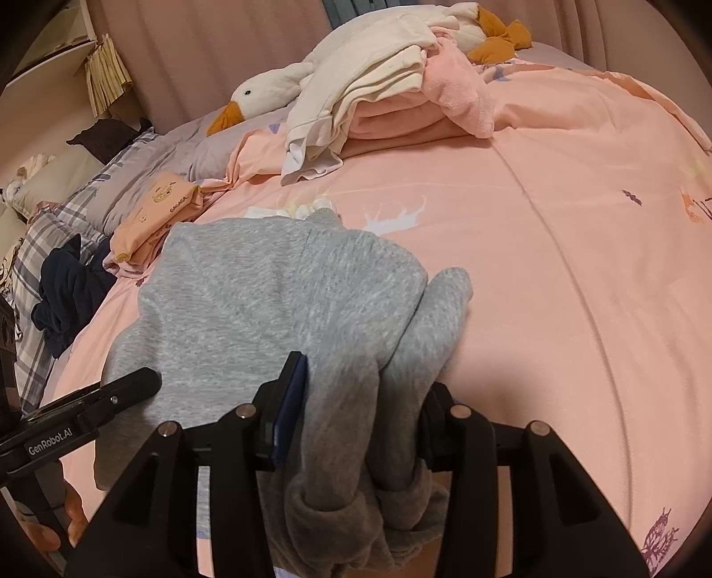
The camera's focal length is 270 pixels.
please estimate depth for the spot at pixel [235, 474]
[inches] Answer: 2.1
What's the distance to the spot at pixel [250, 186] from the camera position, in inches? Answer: 14.8
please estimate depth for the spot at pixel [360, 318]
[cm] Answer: 10.3
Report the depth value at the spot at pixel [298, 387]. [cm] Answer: 9.5
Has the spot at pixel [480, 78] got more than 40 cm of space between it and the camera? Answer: nope
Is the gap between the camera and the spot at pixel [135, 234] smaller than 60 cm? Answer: yep
